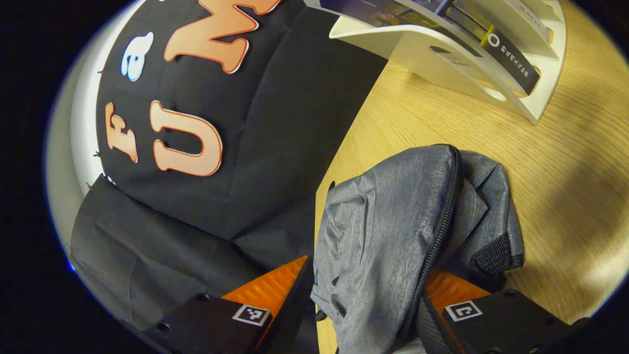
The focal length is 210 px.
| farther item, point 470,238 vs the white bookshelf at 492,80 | point 470,238 |
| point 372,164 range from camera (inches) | 15.9 |
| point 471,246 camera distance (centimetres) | 11.8 |
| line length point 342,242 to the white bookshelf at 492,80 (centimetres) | 30.9 |
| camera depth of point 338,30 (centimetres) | 24.3 |
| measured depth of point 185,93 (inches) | 20.8 |
